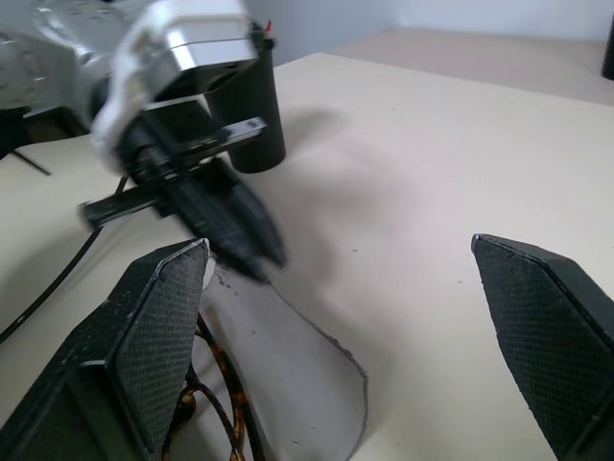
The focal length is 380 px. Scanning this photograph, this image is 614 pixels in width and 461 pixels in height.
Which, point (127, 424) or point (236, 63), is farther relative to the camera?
point (236, 63)

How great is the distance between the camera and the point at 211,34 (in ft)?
0.518

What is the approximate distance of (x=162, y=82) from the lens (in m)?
0.168

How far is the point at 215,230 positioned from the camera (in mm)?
181

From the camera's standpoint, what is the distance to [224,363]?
22.0cm

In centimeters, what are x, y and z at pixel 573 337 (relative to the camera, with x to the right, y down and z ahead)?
(4.6, 1.8, 6.4)

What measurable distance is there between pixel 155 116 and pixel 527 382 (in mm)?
193

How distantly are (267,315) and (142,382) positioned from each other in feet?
0.593

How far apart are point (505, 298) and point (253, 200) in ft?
0.481

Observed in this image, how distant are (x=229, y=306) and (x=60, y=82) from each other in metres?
0.170

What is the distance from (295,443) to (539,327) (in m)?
0.141

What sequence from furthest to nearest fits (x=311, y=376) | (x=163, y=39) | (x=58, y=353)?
(x=311, y=376) > (x=163, y=39) > (x=58, y=353)

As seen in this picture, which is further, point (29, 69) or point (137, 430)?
point (29, 69)

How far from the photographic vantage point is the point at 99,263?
1.058ft

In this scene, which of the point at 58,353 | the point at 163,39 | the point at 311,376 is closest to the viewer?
the point at 58,353

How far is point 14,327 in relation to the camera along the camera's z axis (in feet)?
0.920

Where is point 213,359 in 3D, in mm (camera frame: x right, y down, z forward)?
(-53, 76, 224)

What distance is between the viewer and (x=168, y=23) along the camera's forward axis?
0.151 meters

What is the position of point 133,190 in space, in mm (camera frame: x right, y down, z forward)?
(-91, -22, 204)

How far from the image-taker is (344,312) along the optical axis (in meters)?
0.229

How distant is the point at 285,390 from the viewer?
20.0cm

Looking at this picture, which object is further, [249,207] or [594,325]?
[249,207]

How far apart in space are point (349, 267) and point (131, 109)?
6.31 inches
